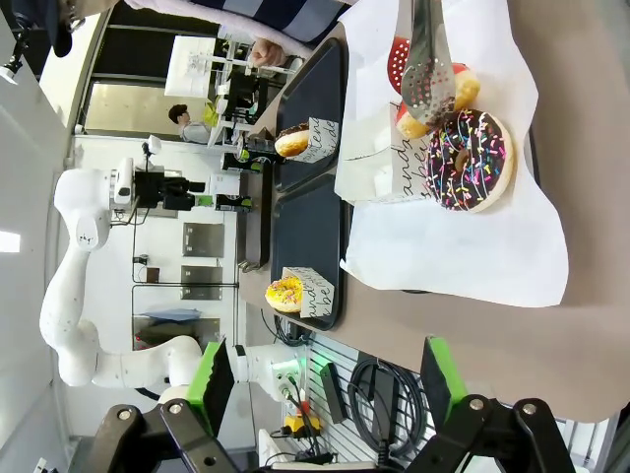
Relative to the camera, the spot at pixel <70, 146> sits at a depth of 3.58 m.
In the depth comparison of the spot at pixel <127, 20> and the spot at pixel <605, 321>, the closer one is the spot at pixel <605, 321>.
Of the spot at pixel <289, 157> and the spot at pixel <242, 438>, the one nearer the lens is the spot at pixel <289, 157>.
The distance between the lens and the spot at pixel <331, 442> is 0.86 m.
From the lens, the spot at pixel <91, 415> is about 3.46 m away.
A straight line from the spot at pixel <331, 442> to the spot at pixel <605, 321> would be 0.84 m long.
The real-world distance between the spot at pixel <70, 146> and the spot at pixel <242, 438> is approximately 4.15 m.
